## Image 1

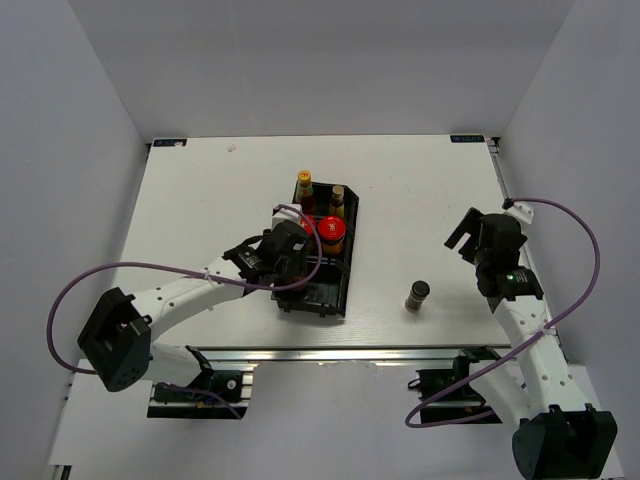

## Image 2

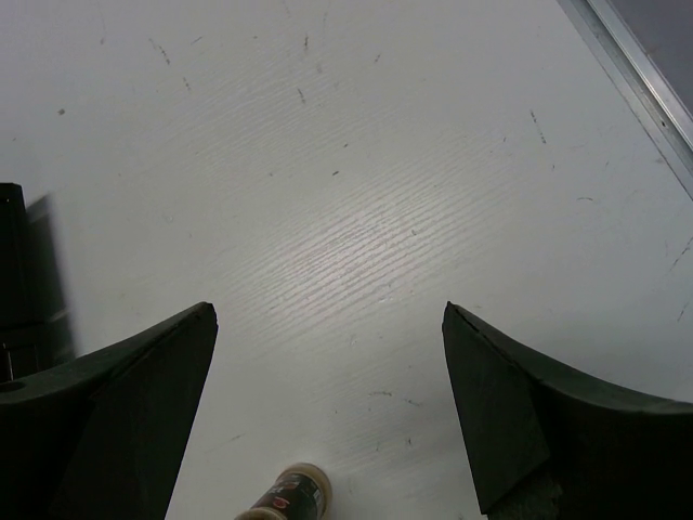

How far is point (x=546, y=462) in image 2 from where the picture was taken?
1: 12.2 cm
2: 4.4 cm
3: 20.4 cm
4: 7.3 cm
4: 7.3 cm

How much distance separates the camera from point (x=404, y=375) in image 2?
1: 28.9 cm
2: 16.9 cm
1: 28.9 cm

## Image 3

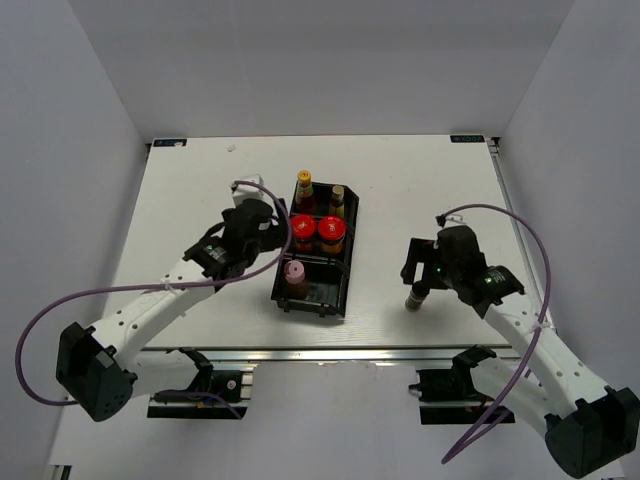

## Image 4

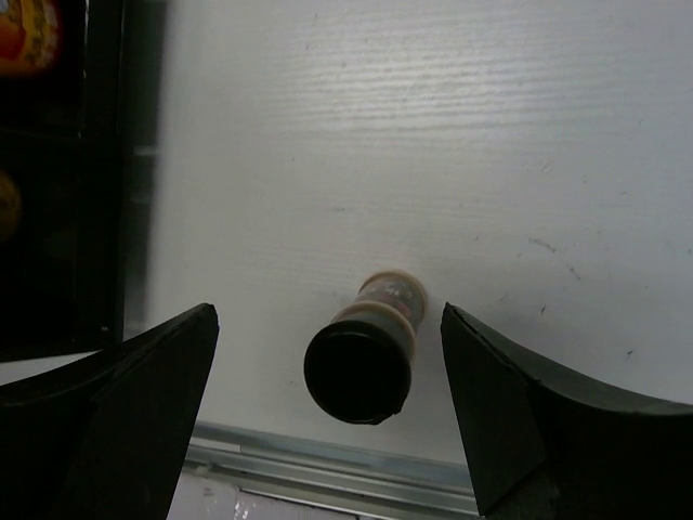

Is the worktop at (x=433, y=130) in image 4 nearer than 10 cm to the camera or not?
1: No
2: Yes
1: No

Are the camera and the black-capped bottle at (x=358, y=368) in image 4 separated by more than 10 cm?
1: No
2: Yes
2: Yes

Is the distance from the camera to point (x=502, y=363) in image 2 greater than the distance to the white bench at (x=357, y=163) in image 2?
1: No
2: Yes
1: No

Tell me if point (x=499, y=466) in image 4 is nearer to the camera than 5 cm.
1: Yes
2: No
2: No

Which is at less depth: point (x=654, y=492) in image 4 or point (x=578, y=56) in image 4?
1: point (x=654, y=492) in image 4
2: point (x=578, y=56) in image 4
1: point (x=654, y=492) in image 4

